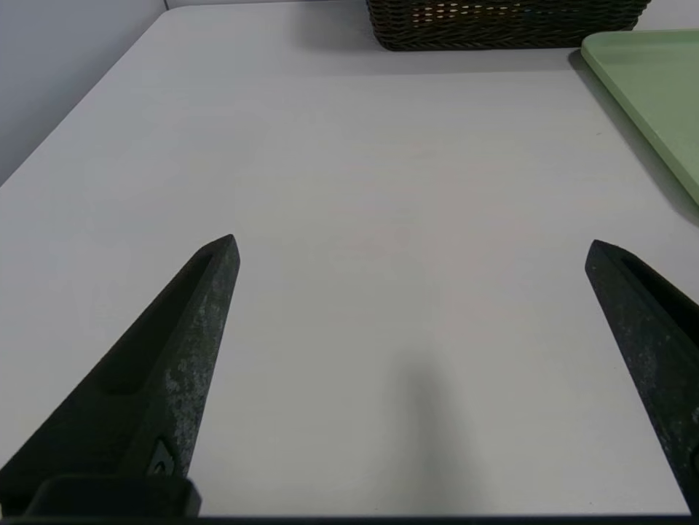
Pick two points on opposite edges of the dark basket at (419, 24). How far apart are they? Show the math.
Physical size ≈ 23.5 cm
Opposite edges: (373, 25), (634, 25)
Size in the image = 634 - 373 = 261 px
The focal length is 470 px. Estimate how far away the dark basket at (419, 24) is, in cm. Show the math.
Depth = focal length · physical size / size in the image = 470 · 23.5 / 261 = 42.3 cm
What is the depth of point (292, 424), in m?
0.18
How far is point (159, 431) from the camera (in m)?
0.07
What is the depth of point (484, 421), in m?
0.18
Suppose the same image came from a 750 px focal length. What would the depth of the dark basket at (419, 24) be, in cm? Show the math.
Depth = focal length · physical size / size in the image = 750 · 23.5 / 261 = 67.5 cm
